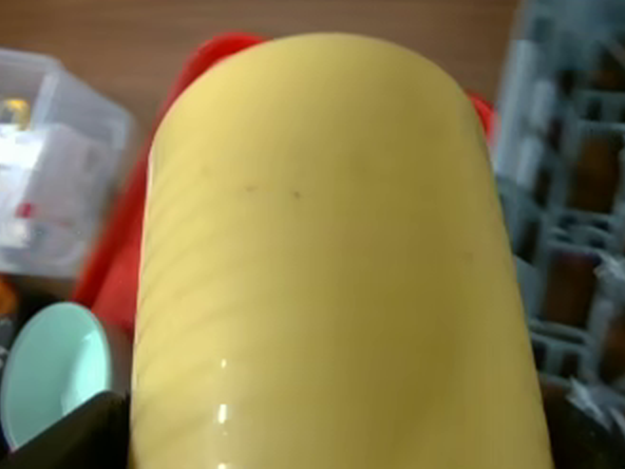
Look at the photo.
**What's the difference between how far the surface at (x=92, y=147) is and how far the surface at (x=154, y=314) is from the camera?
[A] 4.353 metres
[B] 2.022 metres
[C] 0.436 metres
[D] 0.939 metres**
[C]

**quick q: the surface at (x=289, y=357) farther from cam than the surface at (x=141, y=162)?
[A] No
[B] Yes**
[A]

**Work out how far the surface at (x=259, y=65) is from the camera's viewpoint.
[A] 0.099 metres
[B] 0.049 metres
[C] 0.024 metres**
[A]

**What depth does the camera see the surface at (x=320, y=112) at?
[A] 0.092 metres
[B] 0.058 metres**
[A]

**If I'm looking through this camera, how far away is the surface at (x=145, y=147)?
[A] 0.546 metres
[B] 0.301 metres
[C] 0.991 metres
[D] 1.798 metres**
[A]

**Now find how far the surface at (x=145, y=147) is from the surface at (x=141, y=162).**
0.015 metres

